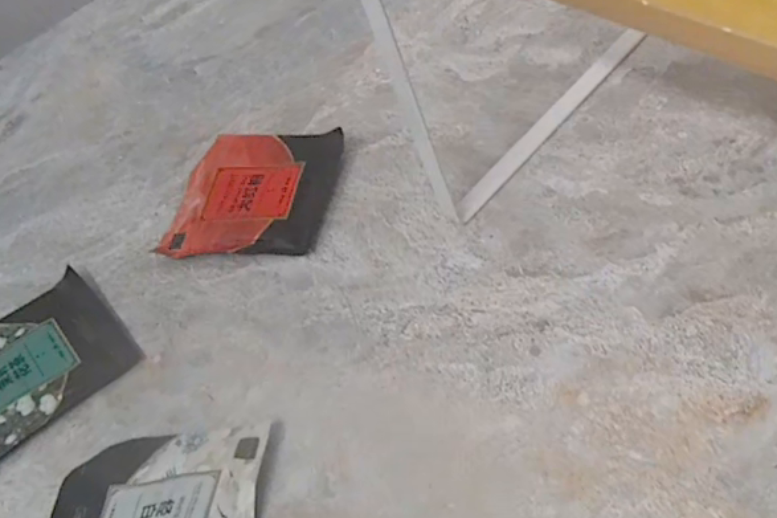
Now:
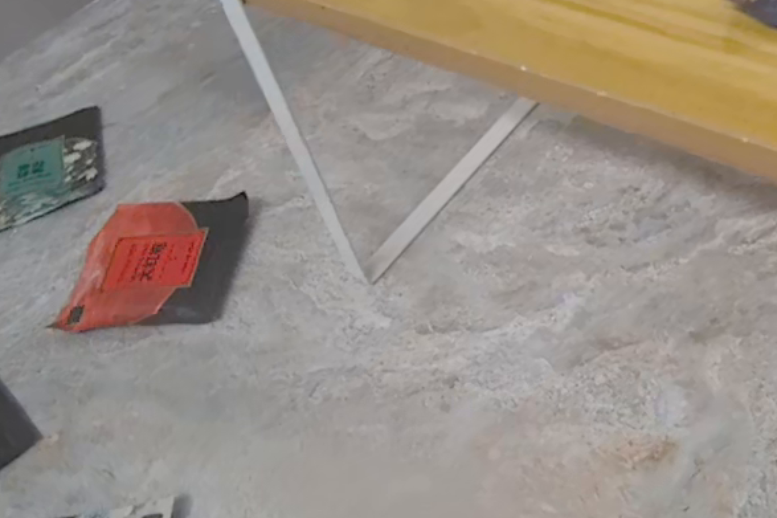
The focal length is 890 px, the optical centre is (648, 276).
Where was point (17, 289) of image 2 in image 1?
[122, 214]
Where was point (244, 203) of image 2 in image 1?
[339, 139]
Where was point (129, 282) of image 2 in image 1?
[228, 212]
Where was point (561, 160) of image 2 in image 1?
[655, 109]
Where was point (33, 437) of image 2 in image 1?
[137, 357]
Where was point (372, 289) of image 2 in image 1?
[464, 230]
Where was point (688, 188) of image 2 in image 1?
out of view
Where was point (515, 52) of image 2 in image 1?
out of view
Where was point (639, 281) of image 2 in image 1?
[733, 234]
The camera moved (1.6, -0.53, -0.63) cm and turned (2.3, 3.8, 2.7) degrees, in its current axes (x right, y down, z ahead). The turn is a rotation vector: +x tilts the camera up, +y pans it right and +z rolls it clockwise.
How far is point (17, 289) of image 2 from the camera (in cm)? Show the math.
Same point in image 1: (122, 214)
Lens distortion: small
Corrected for the turn = (122, 214) rotated by (-2.3, -3.8, -2.7) degrees = (38, 275)
Shift in x = 38 - 17 = 21 px
Pixels from centre = 38 - 648 = -610 px
Depth = (focal length * move right - pixels from centre * move ahead) / shift = (890 * 1.6 - (-610) * (-0.63)) / 21 = (1424 - 384.3) / 21 = 1039.7 / 21 = 49.5 cm
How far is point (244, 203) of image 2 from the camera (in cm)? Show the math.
Same point in image 1: (339, 139)
Lens distortion: small, but non-square pixels can throw off triangulation
Depth ~ 50.0 cm
